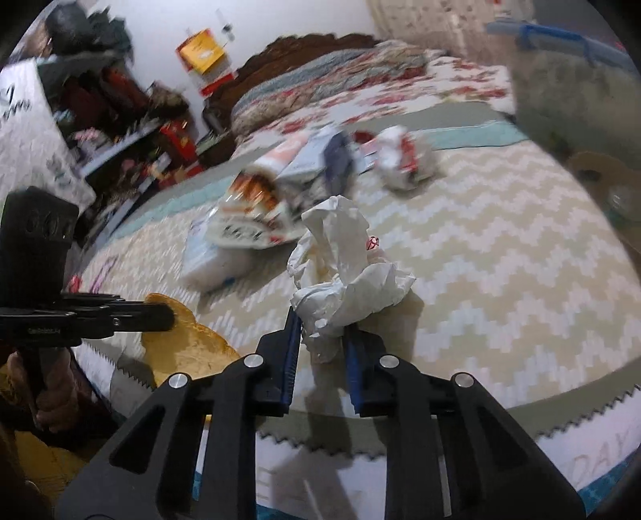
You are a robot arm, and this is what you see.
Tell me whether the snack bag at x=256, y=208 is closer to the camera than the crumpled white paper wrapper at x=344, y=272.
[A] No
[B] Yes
[A]
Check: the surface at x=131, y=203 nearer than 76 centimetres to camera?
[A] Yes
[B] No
[B]
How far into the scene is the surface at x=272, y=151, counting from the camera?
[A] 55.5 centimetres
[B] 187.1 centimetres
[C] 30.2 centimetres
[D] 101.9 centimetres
[C]
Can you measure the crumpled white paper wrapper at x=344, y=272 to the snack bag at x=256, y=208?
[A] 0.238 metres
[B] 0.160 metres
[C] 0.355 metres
[B]
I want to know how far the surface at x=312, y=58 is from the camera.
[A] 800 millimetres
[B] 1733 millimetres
[B]
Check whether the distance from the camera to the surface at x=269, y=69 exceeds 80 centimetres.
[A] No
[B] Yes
[B]
